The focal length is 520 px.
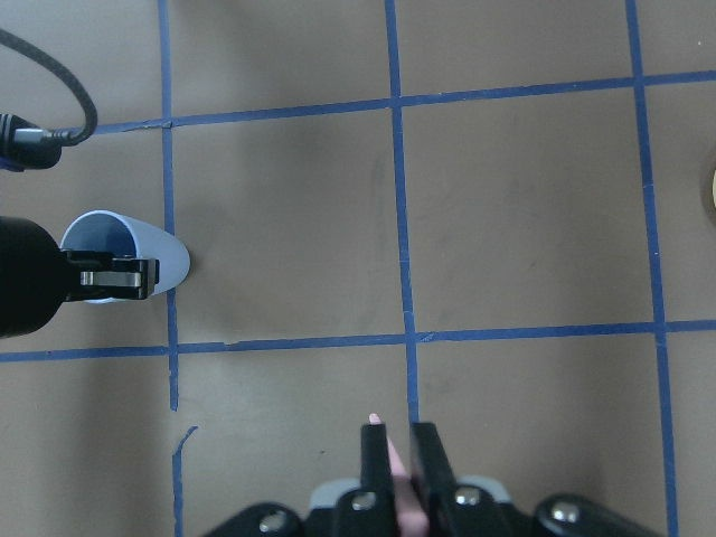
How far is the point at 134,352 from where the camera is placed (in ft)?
1.777

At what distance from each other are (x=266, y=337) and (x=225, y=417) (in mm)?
92

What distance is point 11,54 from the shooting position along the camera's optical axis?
56.9cm

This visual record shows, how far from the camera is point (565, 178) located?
0.505 meters

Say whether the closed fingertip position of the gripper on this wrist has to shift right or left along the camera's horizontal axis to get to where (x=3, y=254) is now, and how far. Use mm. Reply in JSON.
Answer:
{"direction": "left", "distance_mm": 203}

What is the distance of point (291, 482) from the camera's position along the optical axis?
0.520 metres

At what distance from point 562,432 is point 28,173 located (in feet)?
2.009

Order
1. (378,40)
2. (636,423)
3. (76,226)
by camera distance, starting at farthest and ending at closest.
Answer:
(378,40) > (636,423) > (76,226)

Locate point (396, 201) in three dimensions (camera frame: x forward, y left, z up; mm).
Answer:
(520, -36, 67)

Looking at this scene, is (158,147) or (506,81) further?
(158,147)

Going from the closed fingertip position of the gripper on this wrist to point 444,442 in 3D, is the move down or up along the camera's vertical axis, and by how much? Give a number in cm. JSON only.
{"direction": "down", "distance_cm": 11.2}

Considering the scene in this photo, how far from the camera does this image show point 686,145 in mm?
495

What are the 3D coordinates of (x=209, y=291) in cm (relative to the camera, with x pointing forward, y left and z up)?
(53.6, 15.5, -2.4)

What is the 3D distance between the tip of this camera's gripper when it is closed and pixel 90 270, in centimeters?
26.9

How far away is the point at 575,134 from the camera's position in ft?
1.657

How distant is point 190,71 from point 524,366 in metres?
0.454

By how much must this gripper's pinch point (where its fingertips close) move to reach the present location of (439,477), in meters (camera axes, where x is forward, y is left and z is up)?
(-0.035, -0.007, 0.007)

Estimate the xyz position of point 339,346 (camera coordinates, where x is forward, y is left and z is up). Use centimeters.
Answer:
(52.0, 2.1, -7.8)

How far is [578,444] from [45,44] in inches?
27.27

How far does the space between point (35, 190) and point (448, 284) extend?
0.451 m

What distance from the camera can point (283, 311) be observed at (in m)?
0.527

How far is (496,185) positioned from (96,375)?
17.89 inches

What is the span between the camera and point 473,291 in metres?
0.509

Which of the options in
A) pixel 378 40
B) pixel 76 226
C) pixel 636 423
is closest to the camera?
pixel 76 226

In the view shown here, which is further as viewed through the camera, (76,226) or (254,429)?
(254,429)

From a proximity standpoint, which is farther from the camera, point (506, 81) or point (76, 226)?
point (506, 81)

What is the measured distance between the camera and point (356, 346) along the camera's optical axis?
519 mm
